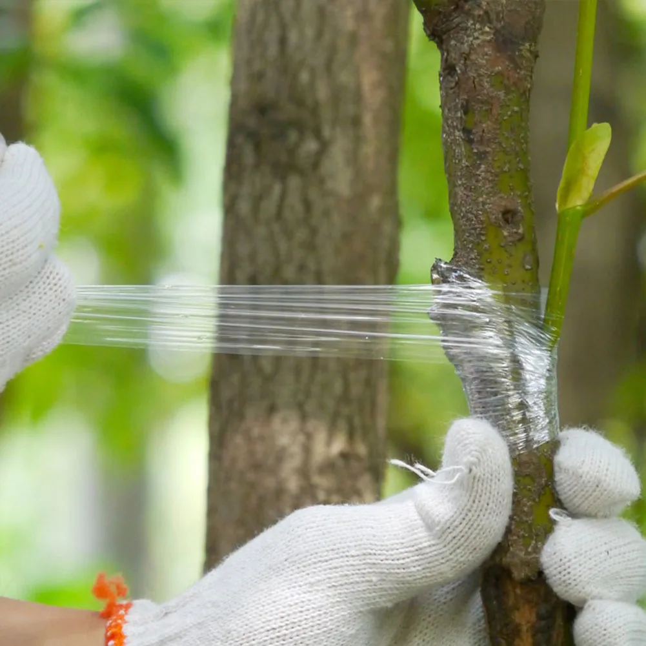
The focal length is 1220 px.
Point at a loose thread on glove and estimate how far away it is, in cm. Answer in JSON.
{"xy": [430, 472], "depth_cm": 34.9}
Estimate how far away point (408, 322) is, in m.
0.40
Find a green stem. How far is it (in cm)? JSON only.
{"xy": [562, 269], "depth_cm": 34.9}
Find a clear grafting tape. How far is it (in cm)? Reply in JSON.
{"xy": [348, 331], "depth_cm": 41.0}
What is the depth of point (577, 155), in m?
0.34
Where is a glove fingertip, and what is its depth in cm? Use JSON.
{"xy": [594, 475], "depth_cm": 33.1}
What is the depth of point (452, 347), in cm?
36.6
